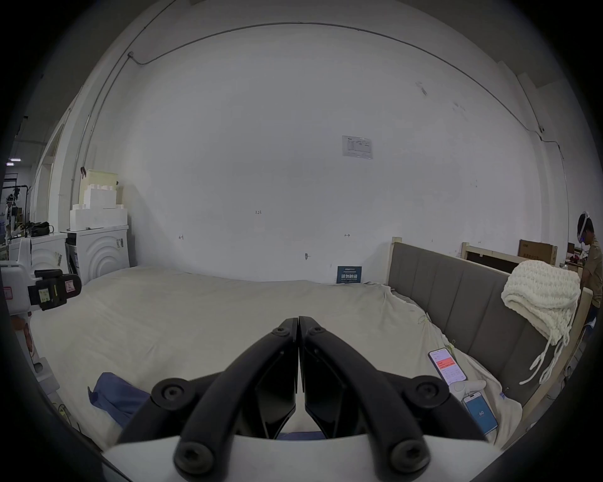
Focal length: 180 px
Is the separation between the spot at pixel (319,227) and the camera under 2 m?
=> yes
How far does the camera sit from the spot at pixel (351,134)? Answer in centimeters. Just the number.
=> 112
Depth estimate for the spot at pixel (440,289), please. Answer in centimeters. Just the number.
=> 59
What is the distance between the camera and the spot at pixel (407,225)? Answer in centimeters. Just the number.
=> 119
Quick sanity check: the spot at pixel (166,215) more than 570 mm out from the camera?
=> yes
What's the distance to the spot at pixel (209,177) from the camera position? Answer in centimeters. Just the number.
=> 116
